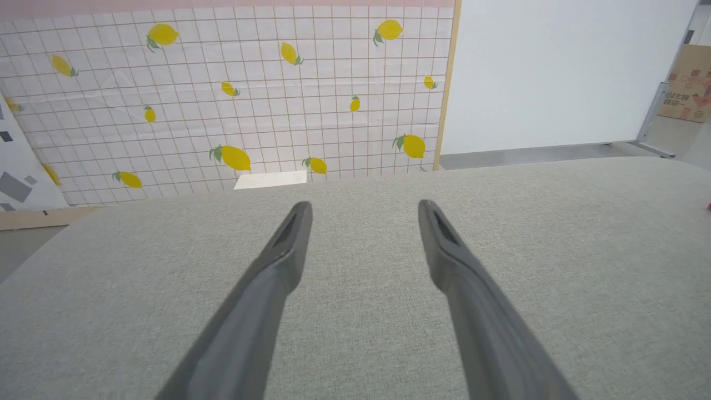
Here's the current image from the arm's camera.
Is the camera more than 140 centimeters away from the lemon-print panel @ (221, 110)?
no
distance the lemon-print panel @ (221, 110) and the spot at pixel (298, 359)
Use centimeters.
77.6 centimeters
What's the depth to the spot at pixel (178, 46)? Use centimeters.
68.9 centimeters
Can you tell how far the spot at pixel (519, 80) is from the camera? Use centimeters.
105.2 centimeters
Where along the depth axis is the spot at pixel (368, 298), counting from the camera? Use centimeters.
22.4 centimeters
